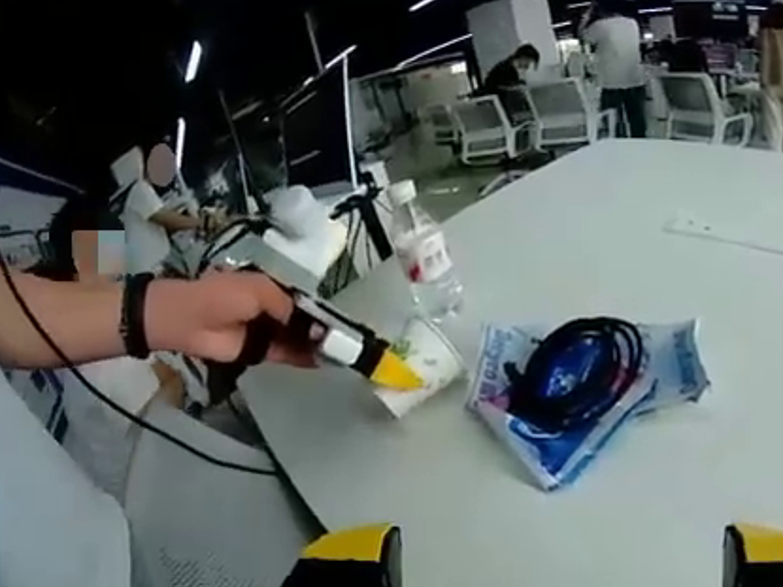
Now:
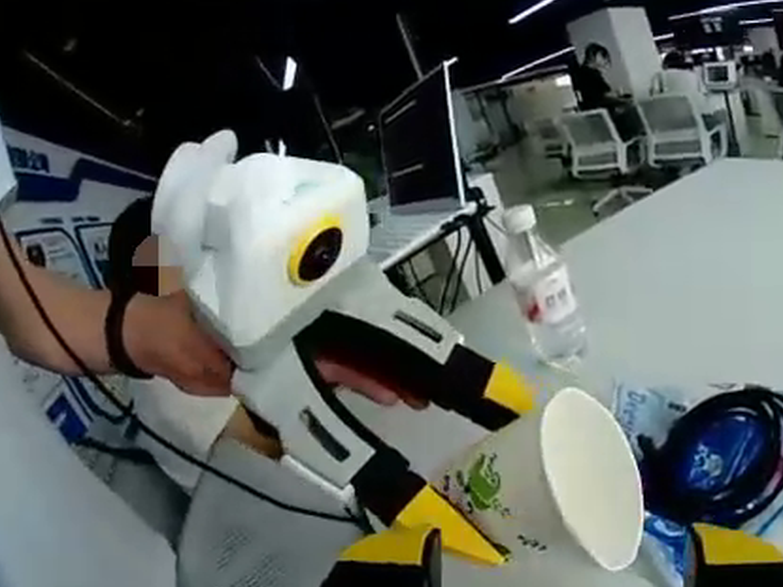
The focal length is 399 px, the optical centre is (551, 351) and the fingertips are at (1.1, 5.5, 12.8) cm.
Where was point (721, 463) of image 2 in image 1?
[574, 379]
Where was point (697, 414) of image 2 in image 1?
[552, 341]
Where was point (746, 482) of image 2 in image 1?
[589, 387]
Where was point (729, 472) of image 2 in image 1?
[578, 383]
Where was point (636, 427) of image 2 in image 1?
[503, 358]
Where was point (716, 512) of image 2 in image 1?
[572, 416]
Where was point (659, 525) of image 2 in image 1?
[522, 428]
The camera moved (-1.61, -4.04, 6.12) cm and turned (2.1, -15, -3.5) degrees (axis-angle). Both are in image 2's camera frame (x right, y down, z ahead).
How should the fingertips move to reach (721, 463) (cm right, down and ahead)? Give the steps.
Same point in image 1: (574, 379)
Lens distortion: too large to triangulate
Depth by eye ≈ 24.9 cm
Right of the camera ≈ 11.7 cm
Down from the camera ≈ 7.7 cm
From the fingertips = (right, down, depth) - fingertips = (11.7, 7.7, 24.9) - (1.1, 5.5, 12.8) = (10.6, 2.2, 12.1) cm
Between the fingers? no
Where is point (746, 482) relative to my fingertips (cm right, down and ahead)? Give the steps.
Same point in image 1: (589, 387)
Lens distortion: too large to triangulate
Depth by eye ≈ 21.4 cm
Right of the camera ≈ 11.9 cm
Down from the camera ≈ 8.0 cm
From the fingertips = (right, down, depth) - fingertips = (11.9, 8.0, 21.4) - (1.1, 5.5, 12.8) = (10.8, 2.5, 8.6) cm
Between the fingers? no
